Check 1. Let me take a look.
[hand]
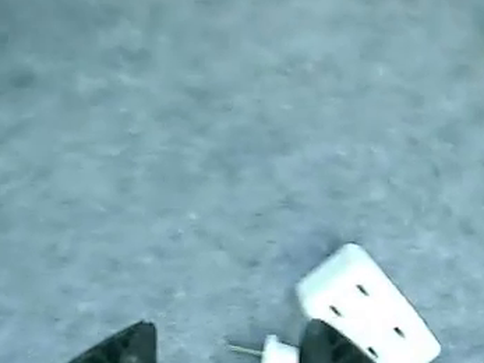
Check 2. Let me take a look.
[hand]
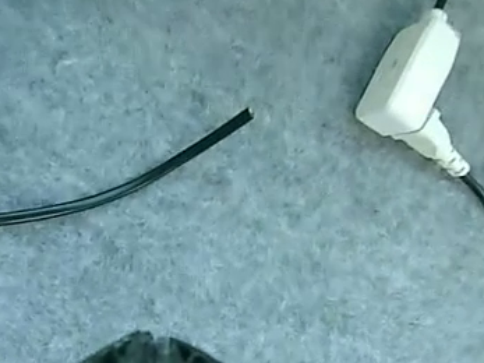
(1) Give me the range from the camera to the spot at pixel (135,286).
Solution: ~27.7cm
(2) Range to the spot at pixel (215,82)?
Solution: ~29.2cm
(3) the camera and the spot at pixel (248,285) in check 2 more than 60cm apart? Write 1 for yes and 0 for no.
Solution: 0
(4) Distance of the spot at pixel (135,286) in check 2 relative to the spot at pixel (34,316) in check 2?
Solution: ~4.6cm
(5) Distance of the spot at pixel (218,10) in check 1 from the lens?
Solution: ~21.5cm
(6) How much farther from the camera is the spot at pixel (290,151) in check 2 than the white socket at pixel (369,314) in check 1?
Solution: 7.7cm
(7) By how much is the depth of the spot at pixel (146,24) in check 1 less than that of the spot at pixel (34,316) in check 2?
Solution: 5.2cm
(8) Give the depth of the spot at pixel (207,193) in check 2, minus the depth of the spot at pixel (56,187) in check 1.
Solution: 6.6cm
